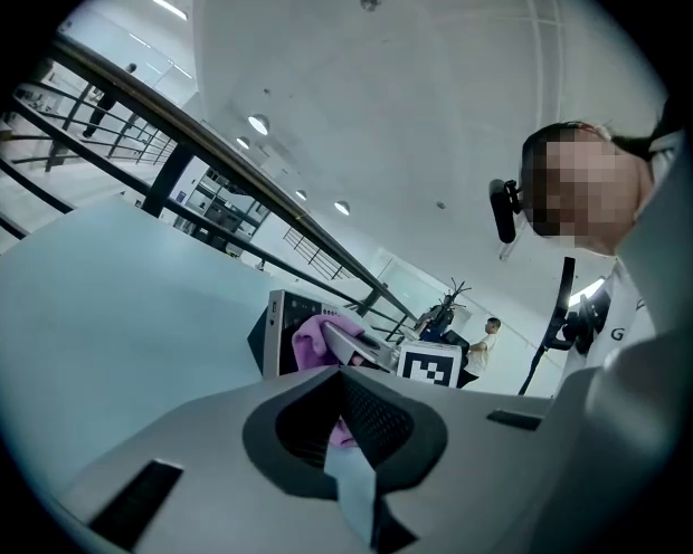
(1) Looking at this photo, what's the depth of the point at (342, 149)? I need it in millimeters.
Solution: Around 4028 millimeters.
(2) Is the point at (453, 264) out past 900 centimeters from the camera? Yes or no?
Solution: No.
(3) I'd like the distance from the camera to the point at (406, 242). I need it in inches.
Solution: Around 190.8 inches.
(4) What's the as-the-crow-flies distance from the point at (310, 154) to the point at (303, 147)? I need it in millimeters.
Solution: Around 325 millimeters.
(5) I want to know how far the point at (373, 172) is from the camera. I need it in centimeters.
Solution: Around 426.8 centimeters.
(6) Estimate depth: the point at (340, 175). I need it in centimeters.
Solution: Around 532.2 centimeters.
